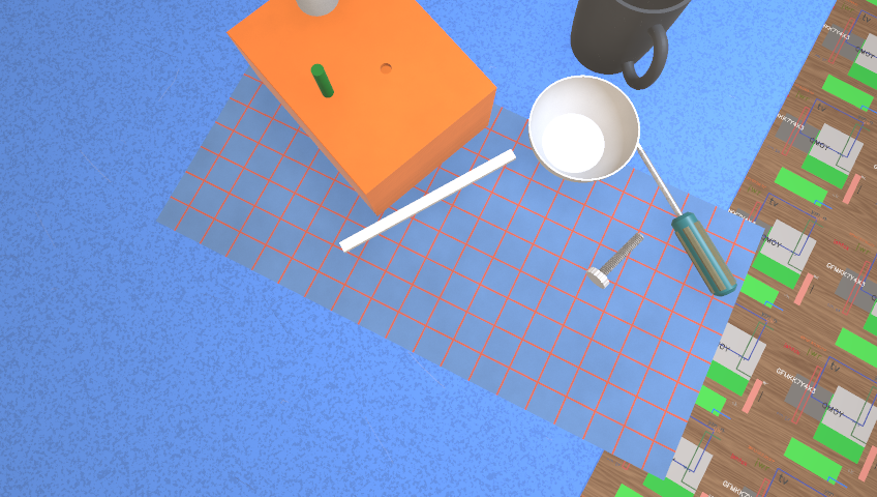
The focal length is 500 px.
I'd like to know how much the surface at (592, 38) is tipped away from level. approx. 86°
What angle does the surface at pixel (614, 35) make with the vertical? approx. 2°
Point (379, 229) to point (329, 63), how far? approx. 132 mm
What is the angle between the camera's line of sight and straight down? approx. 9°
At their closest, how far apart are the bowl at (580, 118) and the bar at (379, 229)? approx. 19 mm
